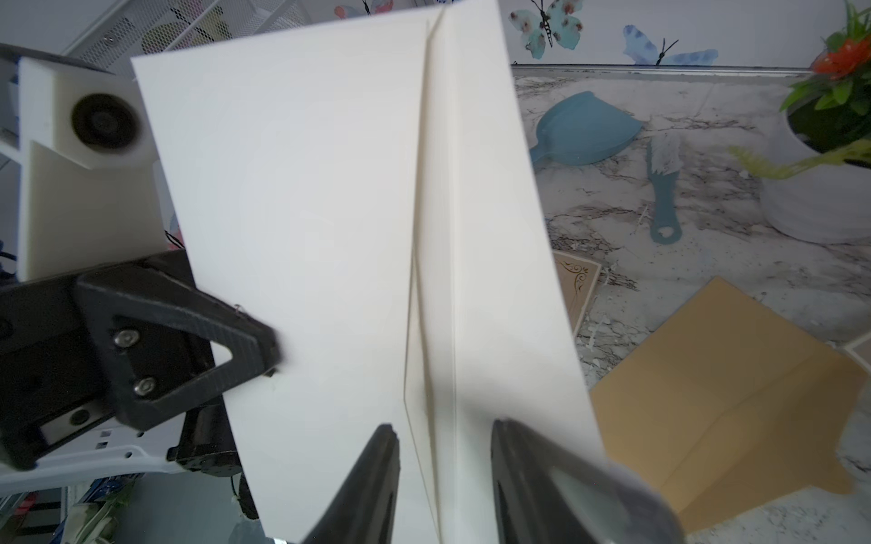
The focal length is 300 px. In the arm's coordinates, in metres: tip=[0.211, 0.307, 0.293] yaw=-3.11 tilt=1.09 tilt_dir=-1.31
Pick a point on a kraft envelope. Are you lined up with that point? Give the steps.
Kraft envelope: at (724, 406)
Spot straight below the gripper: (547, 471)
Offset right in the image ~ 0.167 m
Offset up in the image ~ 0.048 m
Image right, in the arm's axes = (cos(yaw), sin(yaw)) = (cos(-3.11), sin(-3.11)) = (-1.000, -0.032)
Image up, in the arm's axes = (-sin(yaw), cos(yaw)) = (0.032, -1.000)
Move = offset right * image right + offset up * image up = 0.167 * (-1.000, -0.032) + 0.048 * (0.032, -1.000) = (-0.165, -0.053) m
New position = tip + move = (0.211, 0.307) + (-0.165, -0.053) = (0.046, 0.254) m
Distance to move = sqrt((-0.165)**2 + (-0.053)**2) = 0.173 m
Lined up (within 0.02 m)? 0.173 >= 0.02, so no
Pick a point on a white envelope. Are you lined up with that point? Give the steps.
White envelope: at (343, 150)
Spot straight below the gripper: (547, 471)
Offset right in the image ~ -0.003 m
Offset up in the image ~ 0.061 m
Image right, in the arm's axes = (cos(yaw), sin(yaw)) = (cos(-3.11), sin(-3.11)) = (-1.000, -0.032)
Image up, in the arm's axes = (-sin(yaw), cos(yaw)) = (0.032, -1.000)
Move = offset right * image right + offset up * image up = -0.003 * (-1.000, -0.032) + 0.061 * (0.032, -1.000) = (0.005, -0.061) m
New position = tip + move = (0.211, 0.307) + (0.005, -0.061) = (0.216, 0.246) m
Distance to move = sqrt(0.005**2 + (-0.061)**2) = 0.061 m
Lined up (within 0.02 m)? 0.061 >= 0.02, so no
